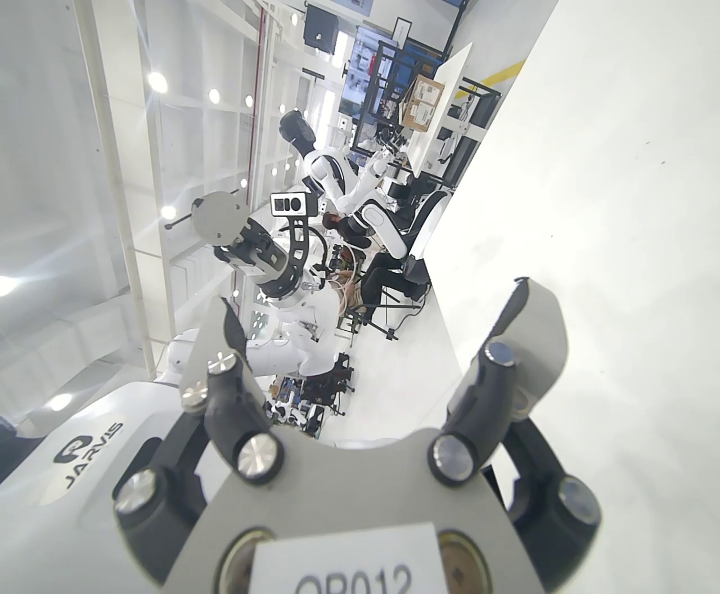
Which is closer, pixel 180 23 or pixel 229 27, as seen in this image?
pixel 180 23

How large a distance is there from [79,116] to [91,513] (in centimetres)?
414.8

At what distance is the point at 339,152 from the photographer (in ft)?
5.324

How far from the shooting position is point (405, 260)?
6.802ft

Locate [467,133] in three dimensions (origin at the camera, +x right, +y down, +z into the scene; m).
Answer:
(0.541, -0.785, 1.336)

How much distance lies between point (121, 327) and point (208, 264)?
1.784 m

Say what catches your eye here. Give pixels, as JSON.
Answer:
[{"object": "zip tie", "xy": [172, 223]}]

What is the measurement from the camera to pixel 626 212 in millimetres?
200

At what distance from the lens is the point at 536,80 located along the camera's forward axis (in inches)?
14.87

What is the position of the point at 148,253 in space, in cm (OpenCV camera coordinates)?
(-336.8, -45.4, 387.8)

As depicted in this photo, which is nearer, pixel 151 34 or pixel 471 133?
pixel 471 133

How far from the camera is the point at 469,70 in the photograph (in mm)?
2742

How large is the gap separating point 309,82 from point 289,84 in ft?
1.302

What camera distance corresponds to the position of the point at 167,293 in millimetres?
4282

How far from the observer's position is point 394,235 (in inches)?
72.45

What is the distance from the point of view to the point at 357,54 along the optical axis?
13.667 feet

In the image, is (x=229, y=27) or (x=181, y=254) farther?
(x=181, y=254)

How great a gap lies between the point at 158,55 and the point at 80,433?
4599mm
